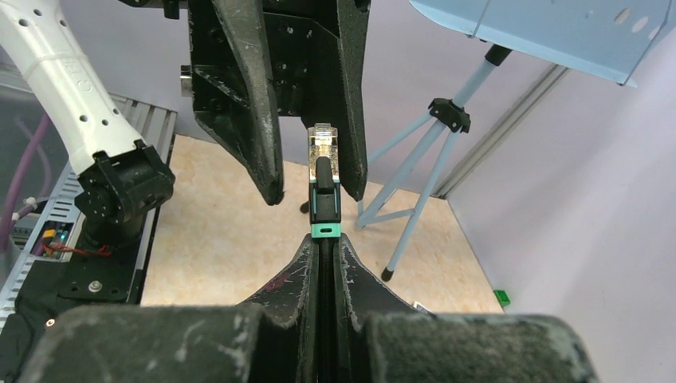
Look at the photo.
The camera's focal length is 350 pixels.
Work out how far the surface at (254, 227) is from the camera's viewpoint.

59.1 centimetres, roughly.

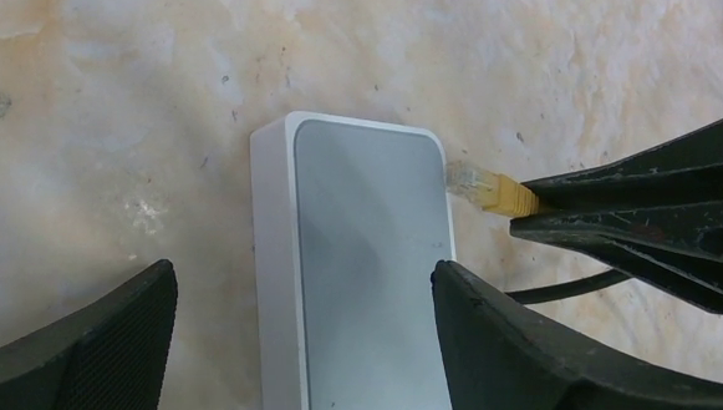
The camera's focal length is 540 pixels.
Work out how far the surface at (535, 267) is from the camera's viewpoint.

26.6 centimetres, roughly.

